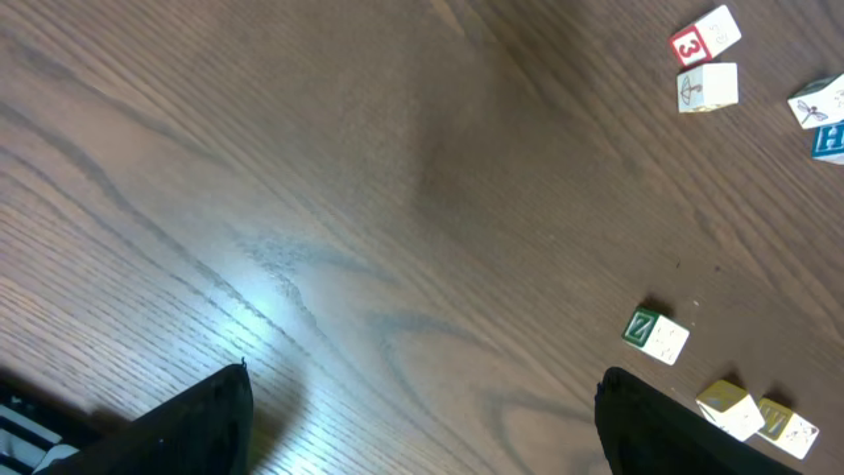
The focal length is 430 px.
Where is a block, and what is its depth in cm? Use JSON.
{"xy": [652, 334], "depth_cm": 32.6}
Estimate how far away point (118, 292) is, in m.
0.30
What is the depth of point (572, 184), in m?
0.34
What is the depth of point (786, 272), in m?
0.37
